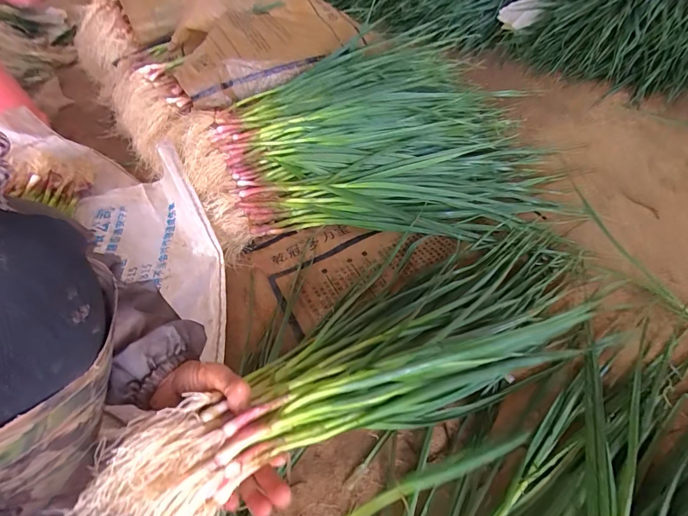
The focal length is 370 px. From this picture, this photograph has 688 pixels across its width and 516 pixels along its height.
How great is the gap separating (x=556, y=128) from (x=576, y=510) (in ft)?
2.592

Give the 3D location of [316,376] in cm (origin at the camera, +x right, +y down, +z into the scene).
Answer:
(-2.7, 11.6, 36.3)

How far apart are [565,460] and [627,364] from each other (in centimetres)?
17.6

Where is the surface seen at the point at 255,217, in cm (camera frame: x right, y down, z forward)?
(-16.9, -7.7, 70.4)

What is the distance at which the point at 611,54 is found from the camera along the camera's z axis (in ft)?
3.322

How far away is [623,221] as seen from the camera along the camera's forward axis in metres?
0.667

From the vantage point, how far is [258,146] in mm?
704

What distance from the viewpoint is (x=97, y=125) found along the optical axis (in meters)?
1.090

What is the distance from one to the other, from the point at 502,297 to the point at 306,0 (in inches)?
38.14

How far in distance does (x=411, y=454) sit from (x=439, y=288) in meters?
0.220

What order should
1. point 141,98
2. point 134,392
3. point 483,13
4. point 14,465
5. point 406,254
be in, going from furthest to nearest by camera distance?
point 483,13 > point 141,98 > point 406,254 > point 134,392 > point 14,465

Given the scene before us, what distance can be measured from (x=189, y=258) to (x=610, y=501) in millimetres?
685

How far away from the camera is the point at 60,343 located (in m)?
0.194

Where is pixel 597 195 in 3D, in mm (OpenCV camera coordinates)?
(487, -120, 712)

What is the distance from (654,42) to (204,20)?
116.0 cm

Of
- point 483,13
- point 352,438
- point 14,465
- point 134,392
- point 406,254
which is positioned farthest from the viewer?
point 483,13

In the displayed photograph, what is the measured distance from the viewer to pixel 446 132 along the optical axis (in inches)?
30.59

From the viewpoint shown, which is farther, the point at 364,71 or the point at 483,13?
the point at 483,13

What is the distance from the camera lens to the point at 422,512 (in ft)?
1.320

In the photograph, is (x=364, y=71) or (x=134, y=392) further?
(x=364, y=71)

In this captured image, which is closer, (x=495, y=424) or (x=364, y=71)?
(x=495, y=424)

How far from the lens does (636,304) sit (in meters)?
0.550

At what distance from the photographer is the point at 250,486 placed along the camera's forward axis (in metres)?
0.319
